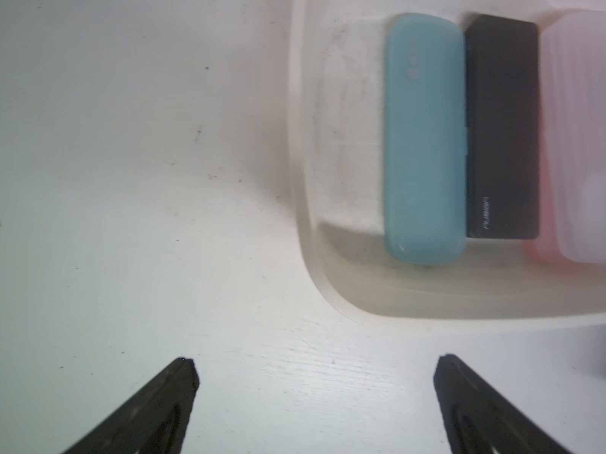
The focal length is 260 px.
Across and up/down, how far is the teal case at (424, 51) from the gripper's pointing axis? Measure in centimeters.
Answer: 10.1 centimeters right, then 11.6 centimeters up.
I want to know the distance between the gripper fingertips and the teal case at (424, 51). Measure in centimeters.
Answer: About 27.1 centimeters.
